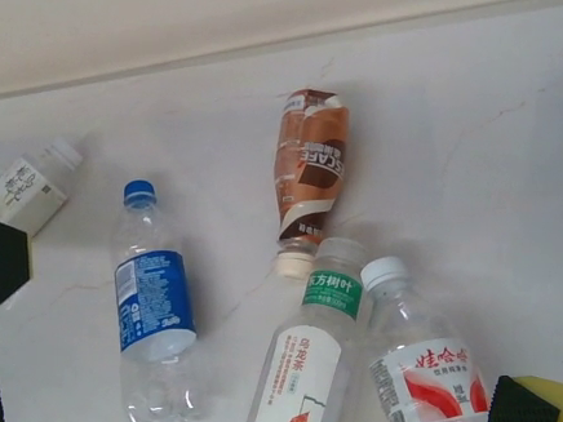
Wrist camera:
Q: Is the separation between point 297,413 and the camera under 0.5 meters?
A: Yep.
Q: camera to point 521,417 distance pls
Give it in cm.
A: Roughly 8.8 centimeters from the viewpoint.
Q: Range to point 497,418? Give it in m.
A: 0.096 meters, roughly.
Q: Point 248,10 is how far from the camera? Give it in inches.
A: Approximately 22.5 inches.
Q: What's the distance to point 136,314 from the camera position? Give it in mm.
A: Roughly 393 millimeters.
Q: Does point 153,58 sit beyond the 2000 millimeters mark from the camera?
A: Nope.
